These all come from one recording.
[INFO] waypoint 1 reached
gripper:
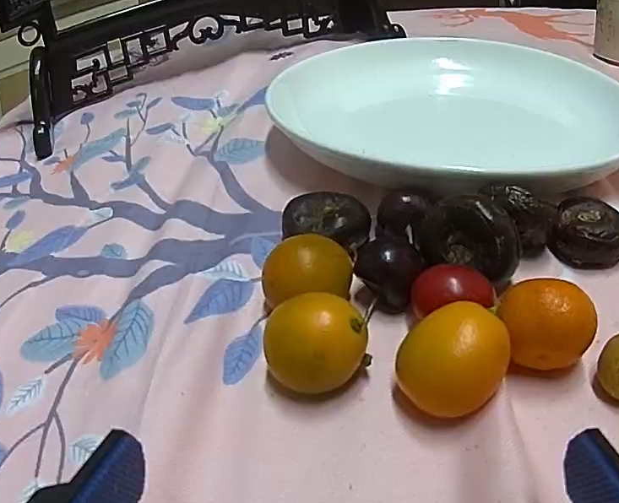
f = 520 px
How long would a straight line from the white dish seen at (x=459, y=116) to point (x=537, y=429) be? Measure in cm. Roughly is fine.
25 centimetres
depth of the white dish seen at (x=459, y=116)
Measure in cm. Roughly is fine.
Roughly 35 centimetres from the viewpoint.
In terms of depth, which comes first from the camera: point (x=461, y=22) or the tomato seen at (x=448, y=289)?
The tomato seen at (x=448, y=289) is closest.
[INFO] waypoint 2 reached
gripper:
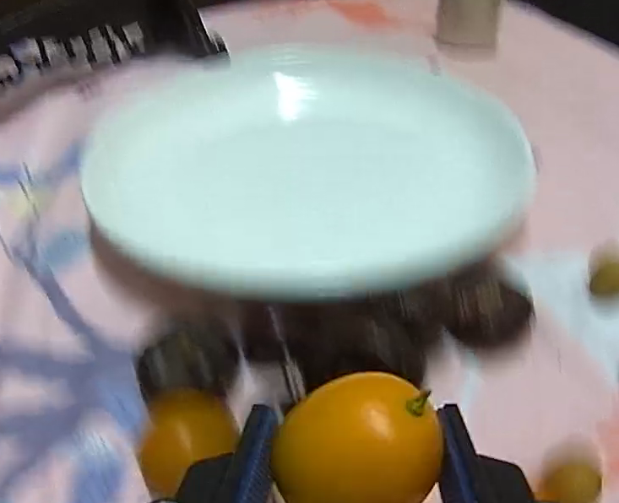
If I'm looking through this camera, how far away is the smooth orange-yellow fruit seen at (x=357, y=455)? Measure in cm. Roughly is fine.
It's about 9 centimetres away.
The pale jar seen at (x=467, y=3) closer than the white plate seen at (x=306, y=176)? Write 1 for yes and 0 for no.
0
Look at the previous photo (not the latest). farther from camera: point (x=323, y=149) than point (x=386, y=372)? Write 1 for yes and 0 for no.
1
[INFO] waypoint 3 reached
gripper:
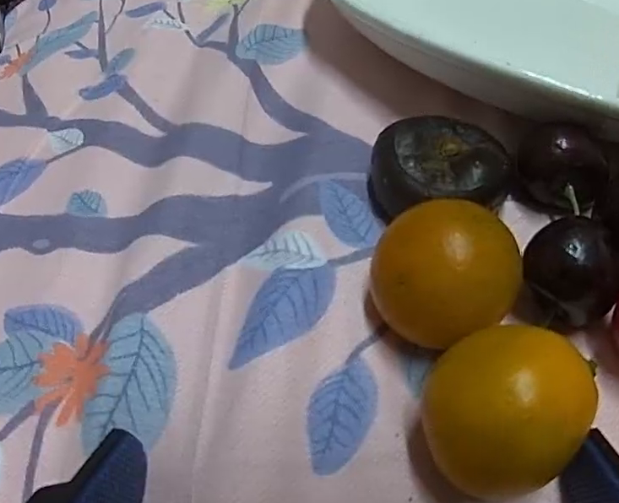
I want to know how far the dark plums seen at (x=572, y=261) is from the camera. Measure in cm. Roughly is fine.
Roughly 11 centimetres from the viewpoint.
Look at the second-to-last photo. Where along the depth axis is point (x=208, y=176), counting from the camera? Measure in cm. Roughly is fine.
The depth is 31 centimetres.
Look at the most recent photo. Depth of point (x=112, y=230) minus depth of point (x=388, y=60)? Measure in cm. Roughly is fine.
Just about -5 centimetres.
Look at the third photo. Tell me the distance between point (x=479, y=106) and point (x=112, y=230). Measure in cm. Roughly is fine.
I get 14 centimetres.
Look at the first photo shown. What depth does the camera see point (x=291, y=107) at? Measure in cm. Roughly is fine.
Roughly 34 centimetres.
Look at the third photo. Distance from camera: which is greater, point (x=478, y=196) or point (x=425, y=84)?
I'd go with point (x=425, y=84).
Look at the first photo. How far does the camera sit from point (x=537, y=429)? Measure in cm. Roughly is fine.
I'd estimate 16 centimetres.
